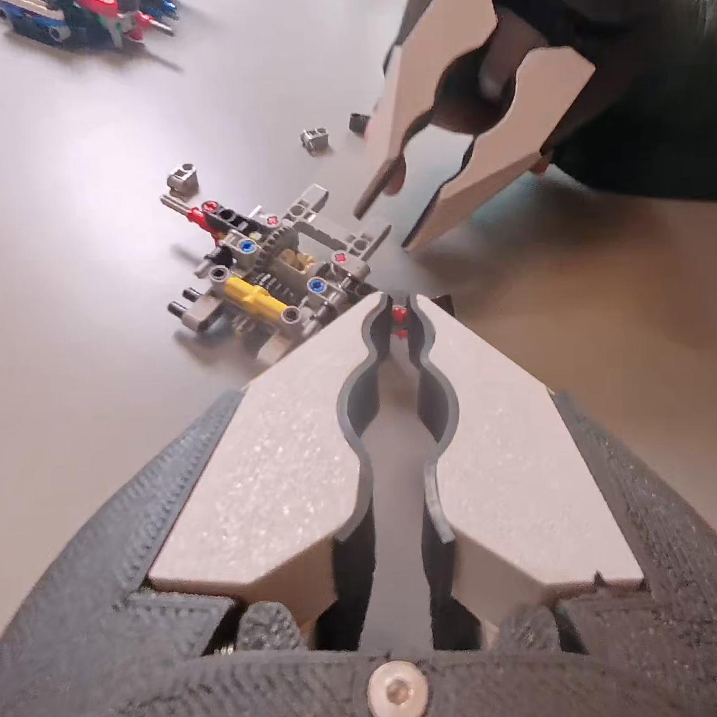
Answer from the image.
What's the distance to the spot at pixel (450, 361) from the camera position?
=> 10.4cm.
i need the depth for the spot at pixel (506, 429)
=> 8.6cm.
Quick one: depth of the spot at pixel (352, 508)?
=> 7.5cm.
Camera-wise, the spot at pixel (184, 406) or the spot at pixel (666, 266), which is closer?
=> The spot at pixel (184, 406).
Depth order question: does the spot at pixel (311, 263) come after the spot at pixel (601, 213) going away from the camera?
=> No.
